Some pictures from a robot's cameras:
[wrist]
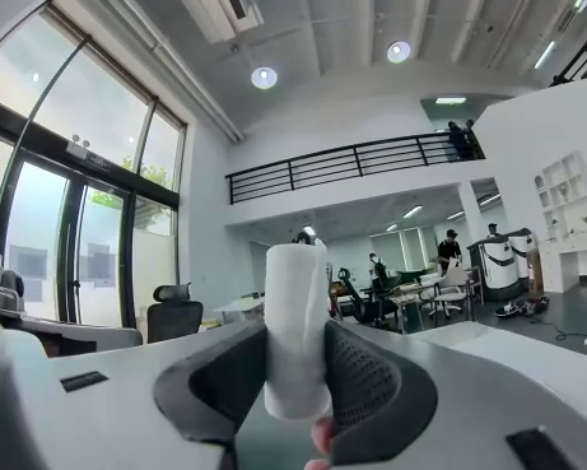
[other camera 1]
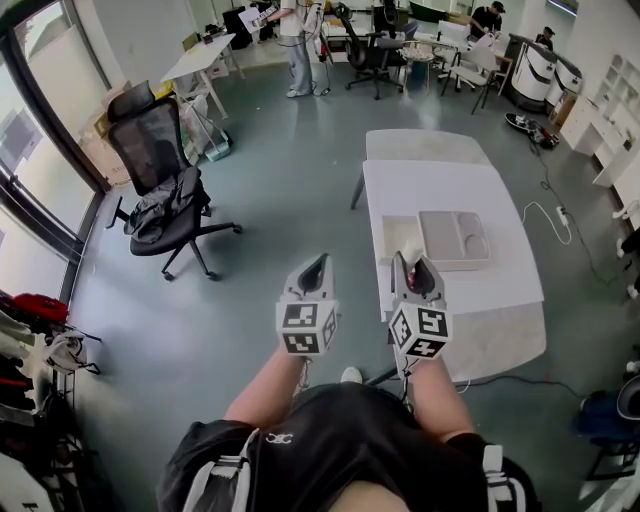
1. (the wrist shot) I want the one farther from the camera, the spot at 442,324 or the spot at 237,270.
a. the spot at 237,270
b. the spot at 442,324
a. the spot at 237,270
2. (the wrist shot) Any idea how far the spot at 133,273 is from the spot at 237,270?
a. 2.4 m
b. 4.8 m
a. 2.4 m
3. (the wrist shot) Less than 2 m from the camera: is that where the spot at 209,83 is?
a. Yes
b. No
b. No
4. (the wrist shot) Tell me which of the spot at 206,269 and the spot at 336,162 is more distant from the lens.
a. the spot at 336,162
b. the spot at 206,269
a. the spot at 336,162
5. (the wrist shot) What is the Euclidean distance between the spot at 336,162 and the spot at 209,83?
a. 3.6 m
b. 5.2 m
a. 3.6 m
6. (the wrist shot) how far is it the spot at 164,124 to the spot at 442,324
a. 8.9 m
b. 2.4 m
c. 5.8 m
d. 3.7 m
c. 5.8 m
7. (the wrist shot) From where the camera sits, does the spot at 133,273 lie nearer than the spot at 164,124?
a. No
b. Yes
b. Yes
